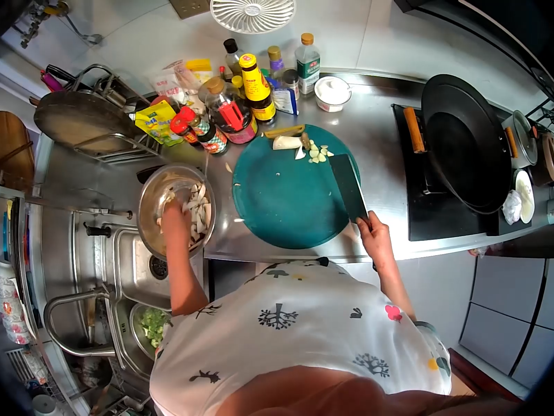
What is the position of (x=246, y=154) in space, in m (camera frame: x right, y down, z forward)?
(-0.089, -0.158, 0.611)

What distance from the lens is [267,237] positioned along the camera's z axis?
0.587 m

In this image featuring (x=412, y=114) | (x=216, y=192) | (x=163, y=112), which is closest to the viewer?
(x=412, y=114)

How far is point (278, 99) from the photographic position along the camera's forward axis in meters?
0.547

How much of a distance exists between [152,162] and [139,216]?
0.772 ft

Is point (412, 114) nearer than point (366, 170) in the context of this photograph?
Yes

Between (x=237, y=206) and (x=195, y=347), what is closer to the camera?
(x=195, y=347)

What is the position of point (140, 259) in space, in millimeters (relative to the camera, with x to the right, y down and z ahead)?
(-582, 231, 761)

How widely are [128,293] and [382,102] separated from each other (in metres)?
1.257

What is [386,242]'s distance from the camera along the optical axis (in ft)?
1.367

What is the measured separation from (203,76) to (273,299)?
0.676 m

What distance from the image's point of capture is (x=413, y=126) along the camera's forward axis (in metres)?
0.353

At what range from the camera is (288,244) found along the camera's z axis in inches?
22.98

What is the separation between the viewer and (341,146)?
58.2 cm

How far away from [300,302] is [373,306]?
110mm

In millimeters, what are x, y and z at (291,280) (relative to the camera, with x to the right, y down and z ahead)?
(23, 118, 335)

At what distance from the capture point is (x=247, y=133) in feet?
1.855

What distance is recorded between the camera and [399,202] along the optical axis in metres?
0.556

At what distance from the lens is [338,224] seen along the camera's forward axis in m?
0.560

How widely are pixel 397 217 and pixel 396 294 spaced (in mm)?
248

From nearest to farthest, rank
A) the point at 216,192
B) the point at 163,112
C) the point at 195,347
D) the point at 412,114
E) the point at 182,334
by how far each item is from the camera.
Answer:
the point at 195,347 → the point at 182,334 → the point at 412,114 → the point at 163,112 → the point at 216,192

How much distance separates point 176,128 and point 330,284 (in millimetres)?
539

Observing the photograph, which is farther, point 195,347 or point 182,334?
point 182,334
